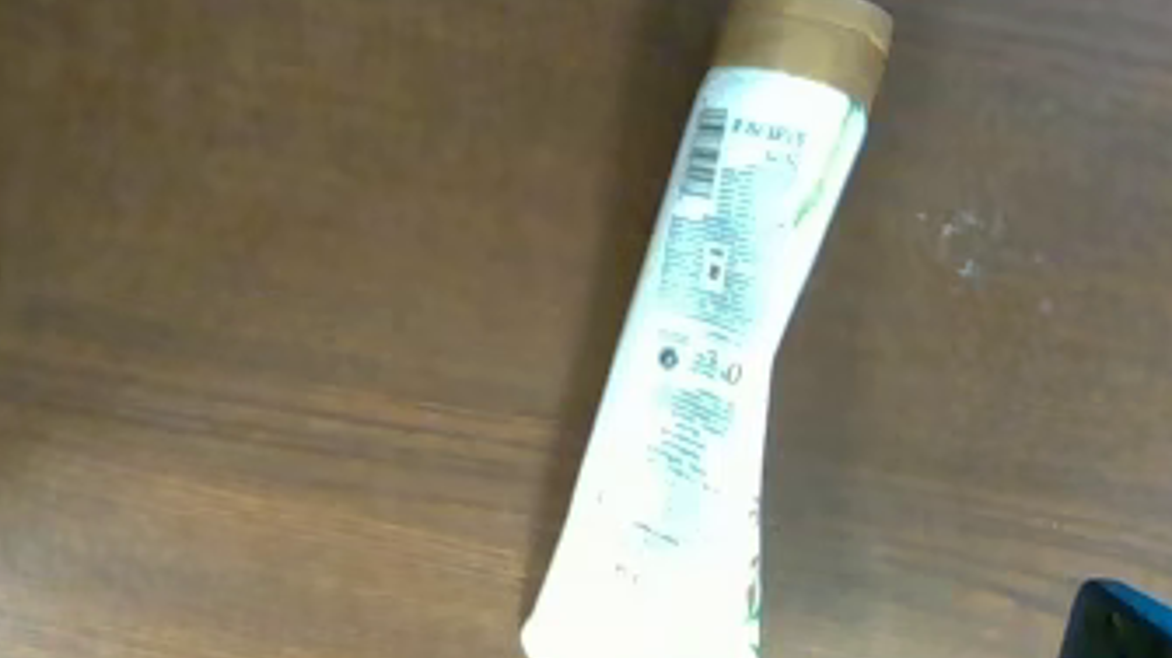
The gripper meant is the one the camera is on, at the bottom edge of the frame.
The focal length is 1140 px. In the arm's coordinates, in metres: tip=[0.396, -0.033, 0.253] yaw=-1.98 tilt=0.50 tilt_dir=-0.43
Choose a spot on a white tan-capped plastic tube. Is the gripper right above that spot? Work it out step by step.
White tan-capped plastic tube: pixel (638, 631)
Where the gripper would land: (493, 392)
Error right in the picture ≈ 0.043 m
Error up in the picture ≈ -0.065 m
Picture right, in the arm's axes = (cos(yaw), sin(yaw)) = (cos(-1.98), sin(-1.98)) = (-0.398, -0.917)
Picture up, in the arm's axes = (-sin(yaw), cos(yaw)) = (0.917, -0.398)
Move = error right × picture right + error up × picture up = 0.043 × (-0.398, -0.917) + (-0.065) × (0.917, -0.398) = (-0.077, -0.014) m
Target = tip + move = (0.396, -0.033) + (-0.077, -0.014) = (0.319, -0.047) m
Length of the move = √((-0.077)² + (-0.014)²) = 0.078 m
Lined up (within 0.02 m)? 0.078 ≥ 0.02, so no
